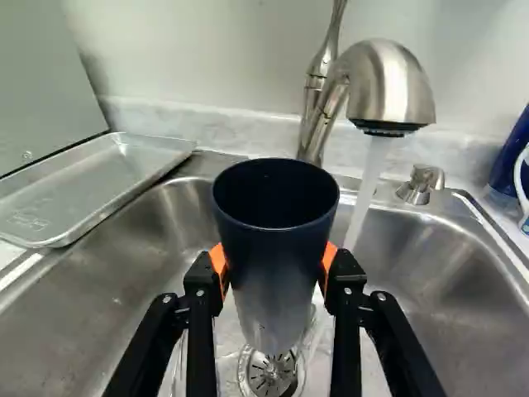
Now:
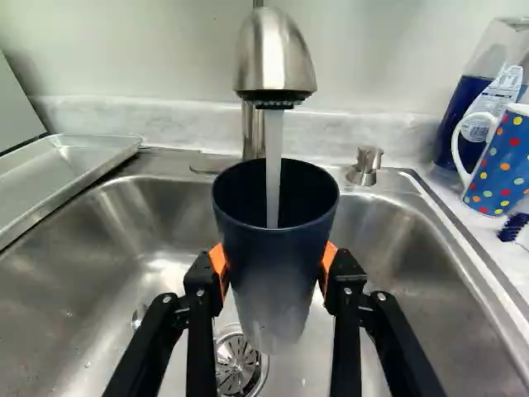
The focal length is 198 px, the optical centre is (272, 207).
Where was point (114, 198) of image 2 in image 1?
[172, 196]
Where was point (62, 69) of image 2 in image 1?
[129, 73]
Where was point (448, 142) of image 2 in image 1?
[510, 168]
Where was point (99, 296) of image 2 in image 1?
[150, 287]
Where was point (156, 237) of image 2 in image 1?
[201, 236]
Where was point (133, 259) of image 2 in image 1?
[179, 254]
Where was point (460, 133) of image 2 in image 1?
[524, 161]
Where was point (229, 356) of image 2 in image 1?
[264, 361]
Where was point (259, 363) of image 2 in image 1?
[295, 372]
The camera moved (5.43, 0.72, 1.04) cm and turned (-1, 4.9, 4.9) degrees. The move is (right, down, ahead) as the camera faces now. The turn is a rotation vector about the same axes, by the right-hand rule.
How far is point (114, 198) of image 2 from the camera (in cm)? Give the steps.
In image 1: (172, 196)
Lens distortion: small
With the camera's turn undone = (172, 196) rotated by (1, -4.9, -4.9) degrees = (149, 202)
Shift in x = 149 - 114 = 35 px
Pixels from centre = 149 - 272 = -123 px
Depth = (focal length * move right - pixels from centre * move ahead) / shift = (198 * 5.43 - (-123) * 1.04) / 35 = (1075.14 - (-127.92)) / 35 = 1203.06 / 35 = 34.4 cm
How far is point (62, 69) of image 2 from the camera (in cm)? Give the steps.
In image 1: (129, 73)
Lens distortion: too large to triangulate
Depth ~ 39.5 cm
